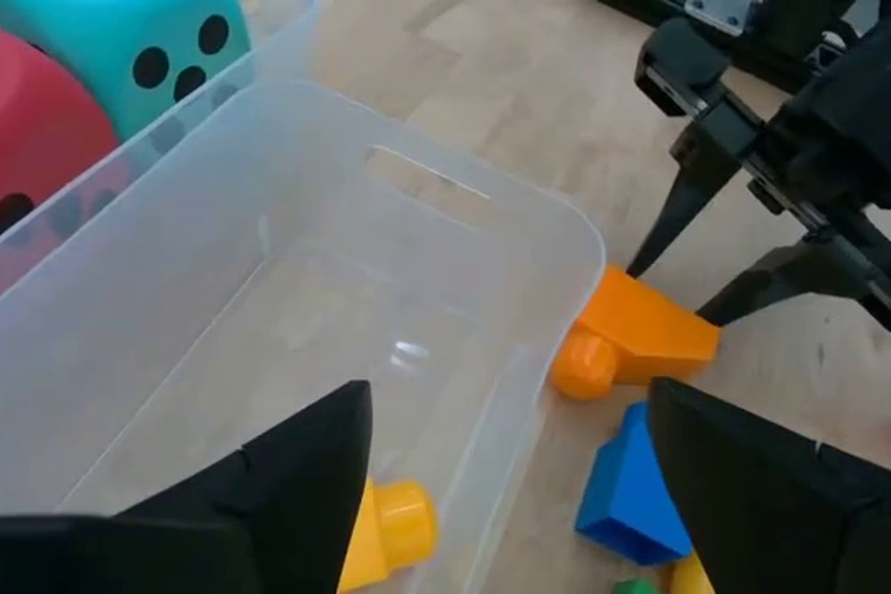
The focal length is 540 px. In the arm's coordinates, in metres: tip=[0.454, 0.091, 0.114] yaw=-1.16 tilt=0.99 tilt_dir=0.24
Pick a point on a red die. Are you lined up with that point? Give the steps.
Red die: at (17, 126)
Going straight down, the gripper lands at: (427, 503)
Offset right in the picture ≈ -0.139 m
Offset up in the picture ≈ 0.089 m
Picture right, in the arm's axes = (cos(yaw), sin(yaw)) = (cos(-1.16), sin(-1.16)) = (0.399, -0.917)
Picture up, in the arm's axes = (-sin(yaw), cos(yaw)) = (0.917, 0.399)
Move = offset right × picture right + offset up × picture up = -0.139 × (0.399, -0.917) + 0.089 × (0.917, 0.399) = (0.026, 0.163) m
Goal = tip + move = (0.454, 0.091) + (0.026, 0.163) = (0.480, 0.254) m
Distance to move = √(0.026² + 0.163²) = 0.165 m
Lined up (within 0.02 m)? 0.165 ≥ 0.02, so no
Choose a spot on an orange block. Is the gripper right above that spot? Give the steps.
Orange block: at (637, 340)
Going straight down, the gripper lands at: (427, 503)
Offset right in the picture ≈ 0.087 m
Offset up in the picture ≈ 0.071 m
Picture right, in the arm's axes = (cos(yaw), sin(yaw)) = (cos(-1.16), sin(-1.16)) = (0.399, -0.917)
Picture up, in the arm's axes = (-sin(yaw), cos(yaw)) = (0.917, 0.399)
Move = offset right × picture right + offset up × picture up = 0.087 × (0.399, -0.917) + 0.071 × (0.917, 0.399) = (0.100, -0.051) m
Goal = tip + move = (0.454, 0.091) + (0.100, -0.051) = (0.554, 0.040) m
Distance to move = √(0.100² + (-0.051)²) = 0.112 m
Lined up (within 0.02 m)? 0.112 ≥ 0.02, so no
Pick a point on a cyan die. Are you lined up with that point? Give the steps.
Cyan die: at (142, 48)
Going straight down, the gripper lands at: (427, 503)
Offset right in the picture ≈ -0.122 m
Offset up in the picture ≈ 0.144 m
Picture right, in the arm's axes = (cos(yaw), sin(yaw)) = (cos(-1.16), sin(-1.16)) = (0.399, -0.917)
Picture up, in the arm's axes = (-sin(yaw), cos(yaw)) = (0.917, 0.399)
Move = offset right × picture right + offset up × picture up = -0.122 × (0.399, -0.917) + 0.144 × (0.917, 0.399) = (0.083, 0.169) m
Goal = tip + move = (0.454, 0.091) + (0.083, 0.169) = (0.537, 0.260) m
Distance to move = √(0.083² + 0.169²) = 0.188 m
Lined up (within 0.02 m)? 0.188 ≥ 0.02, so no
